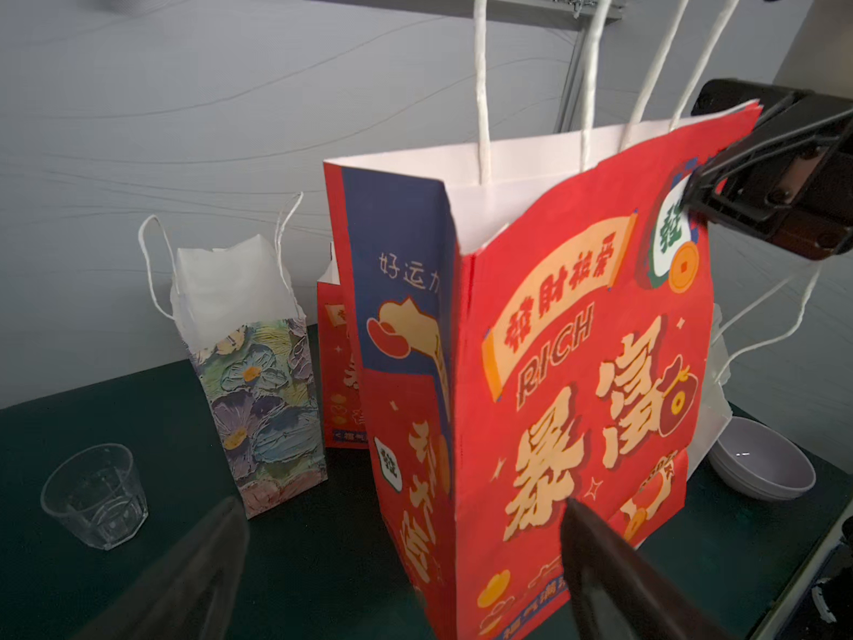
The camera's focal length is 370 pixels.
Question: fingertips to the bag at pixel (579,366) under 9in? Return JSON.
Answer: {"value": true}

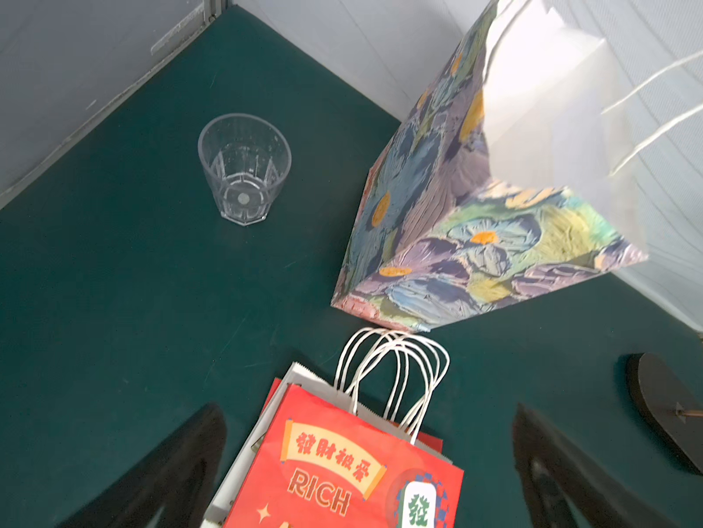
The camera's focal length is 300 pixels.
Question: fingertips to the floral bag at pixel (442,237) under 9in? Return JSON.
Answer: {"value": true}

